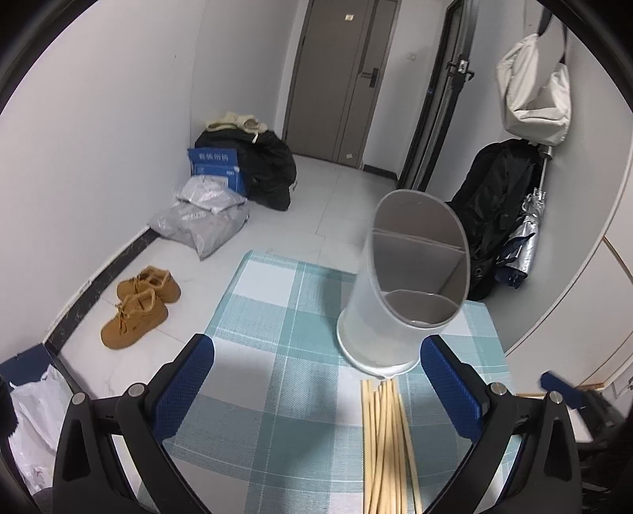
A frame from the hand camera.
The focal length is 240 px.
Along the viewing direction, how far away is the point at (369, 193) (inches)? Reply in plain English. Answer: The distance between the lens and the point at (369, 193) is 73.4 inches.
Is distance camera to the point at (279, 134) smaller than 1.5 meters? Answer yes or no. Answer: No.
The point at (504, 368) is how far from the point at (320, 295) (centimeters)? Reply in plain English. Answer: The real-world distance between the point at (320, 295) and the point at (504, 368) is approximately 32.5 centimeters.
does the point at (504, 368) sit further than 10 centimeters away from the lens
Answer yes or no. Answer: Yes.
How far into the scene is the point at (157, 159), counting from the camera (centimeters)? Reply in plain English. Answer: The point at (157, 159) lies at roughly 83.4 centimeters from the camera.
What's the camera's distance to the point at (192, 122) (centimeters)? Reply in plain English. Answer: The depth of the point at (192, 122) is 96.4 centimeters.
